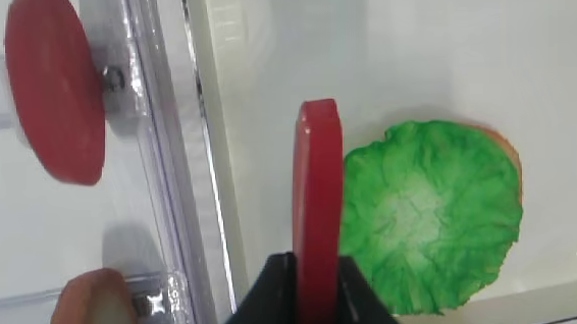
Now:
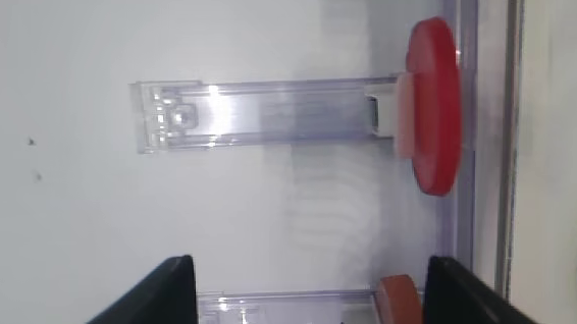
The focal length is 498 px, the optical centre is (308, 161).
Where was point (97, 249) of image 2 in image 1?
out of view
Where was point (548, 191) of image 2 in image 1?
[271, 157]
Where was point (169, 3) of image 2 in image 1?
out of view
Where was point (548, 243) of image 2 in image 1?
[282, 209]
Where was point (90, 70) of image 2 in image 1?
out of view
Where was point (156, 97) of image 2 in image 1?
out of view
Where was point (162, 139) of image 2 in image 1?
out of view
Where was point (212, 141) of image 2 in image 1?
out of view
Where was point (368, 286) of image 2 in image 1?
hidden
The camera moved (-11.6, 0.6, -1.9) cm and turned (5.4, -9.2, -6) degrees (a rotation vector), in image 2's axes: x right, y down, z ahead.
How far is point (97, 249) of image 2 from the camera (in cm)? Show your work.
In image 1: out of view, so can't triangulate
Estimated depth ≈ 29.7 cm
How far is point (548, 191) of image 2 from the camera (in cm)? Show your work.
In image 1: (271, 157)
Lens distortion: small
Corrected for the turn = (271, 157) rotated by (-5.4, 9.2, 6) degrees = (349, 204)
Disparity in x = 349 − 548 = -199 px
Pixels from centre = 349 − 308 = 41 px
Depth = (focal length × move right − pixels from centre × move ahead) ÷ disparity = (498 × (-11.6) − 41 × (-1.9)) ÷ (-199) = (-5776.8 − (-77.9)) ÷ (-199) = -5698.9 ÷ (-199) = 28.6 cm
